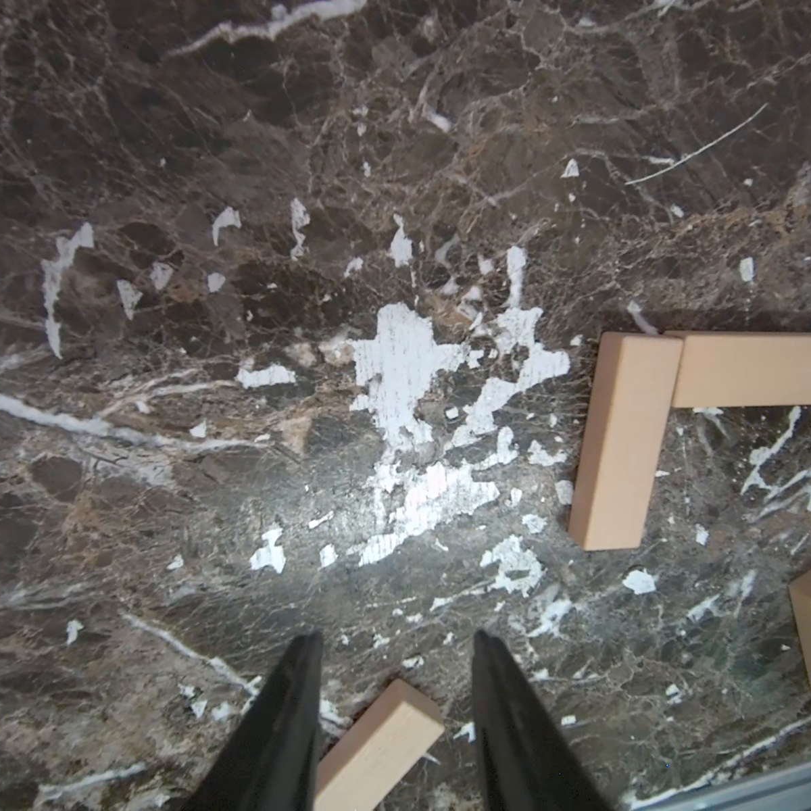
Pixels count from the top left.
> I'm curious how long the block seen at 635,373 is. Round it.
9 centimeters
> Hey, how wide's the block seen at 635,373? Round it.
3 centimeters
